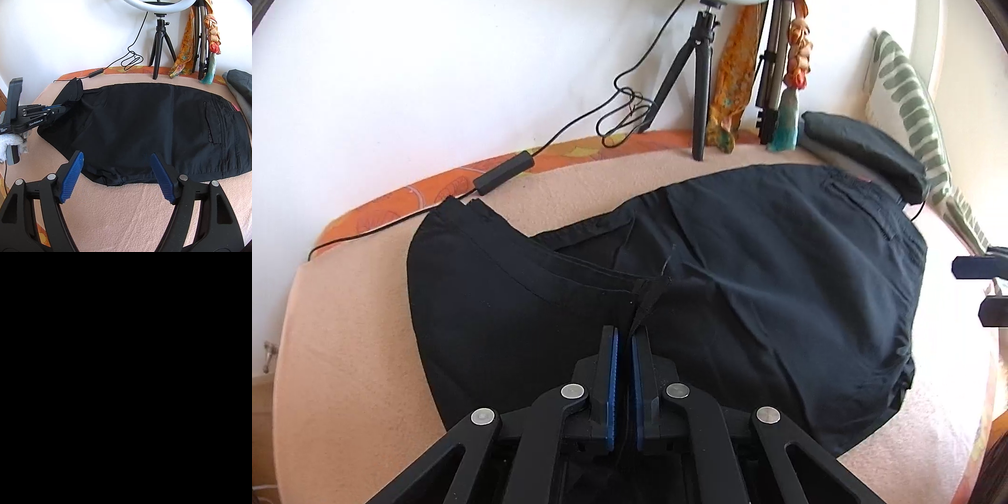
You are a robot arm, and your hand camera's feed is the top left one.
* **the pink blanket located at (125, 213) distance from the black tripod located at (161, 44):** 17.3 inches.
* **sensor-to-black tripod located at (161, 44) distance:** 12.2 inches.
* **proximity winner the pink blanket located at (125, 213) vs point (202, 143):** The pink blanket located at (125, 213).
* **point (35, 66) camera depth:** 22.5 inches.
* **estimated depth of point (52, 131):** 10.9 inches.
* **depth diff point (82, 48) - point (65, 111):** 6.9 inches.
